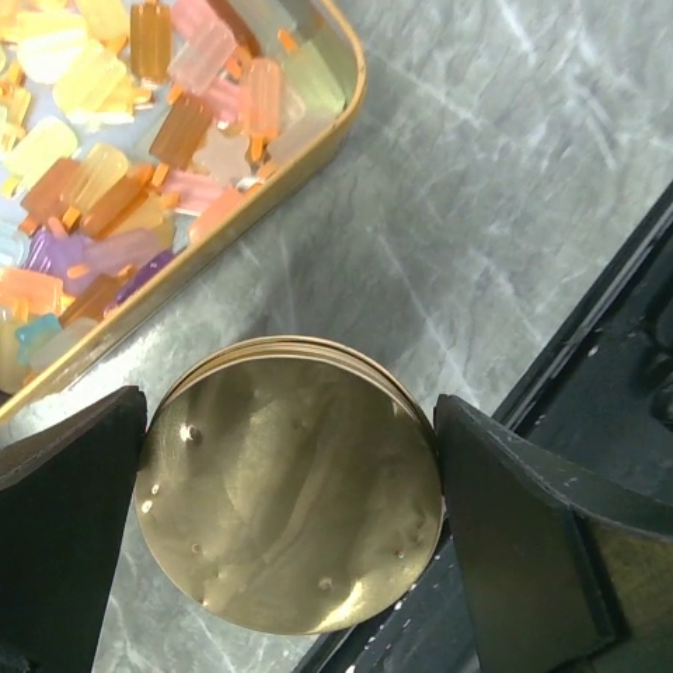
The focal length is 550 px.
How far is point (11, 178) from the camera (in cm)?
20.7
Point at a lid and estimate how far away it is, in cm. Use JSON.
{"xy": [290, 483], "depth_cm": 12.2}
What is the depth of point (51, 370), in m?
0.169
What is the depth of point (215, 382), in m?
0.123
